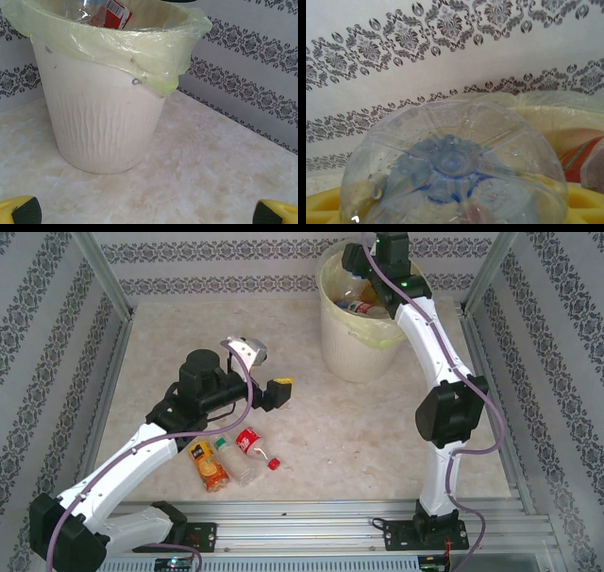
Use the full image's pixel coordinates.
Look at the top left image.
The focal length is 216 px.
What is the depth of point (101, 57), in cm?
26.1
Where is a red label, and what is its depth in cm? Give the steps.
Position in the image: (114, 10)
Edges: (106, 11), (131, 16)
Apparent size = √((131 - 106)² + (16 - 11)²) = 25 px
Physical size ≈ 4.7 cm
Distance = focal length · physical size / apparent size = 216 · 4.7 / 25 = 40.6 cm
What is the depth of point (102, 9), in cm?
37.9
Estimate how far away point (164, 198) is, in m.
0.432
